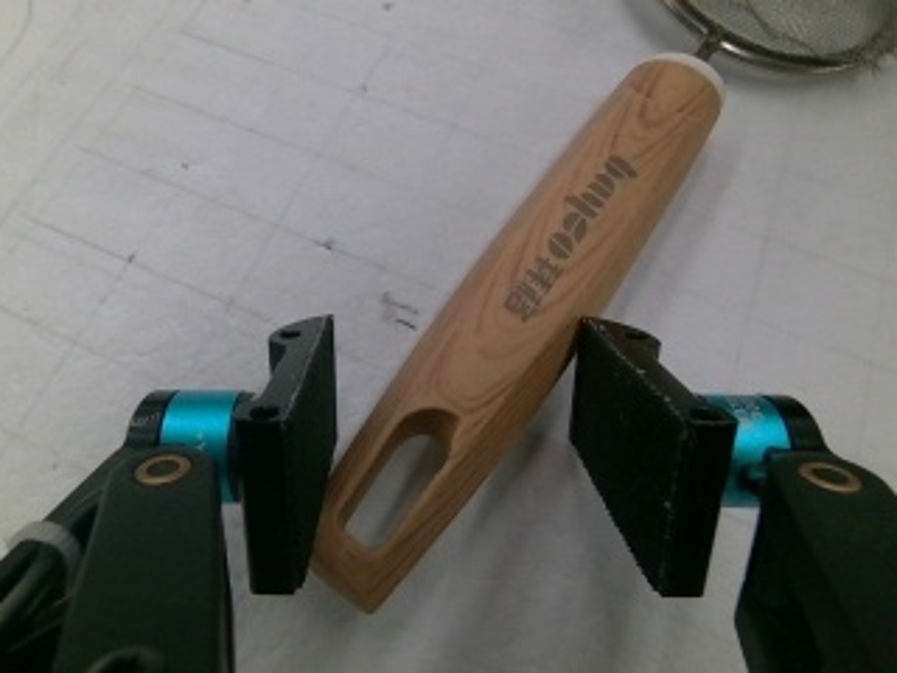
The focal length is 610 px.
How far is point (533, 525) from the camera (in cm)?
10.6
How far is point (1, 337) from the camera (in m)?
0.12
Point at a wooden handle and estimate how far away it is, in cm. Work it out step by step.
Pixel: (469, 385)
Edges: (460, 284), (567, 361)
Apparent size = sqrt((567 - 460)^2 + (361 - 284)^2) = 132 px
True size: about 2.2 cm
Depth = focal length * true size / apparent size = 610 * 2.2 / 132 = 10.2 cm
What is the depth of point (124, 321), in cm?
12.0
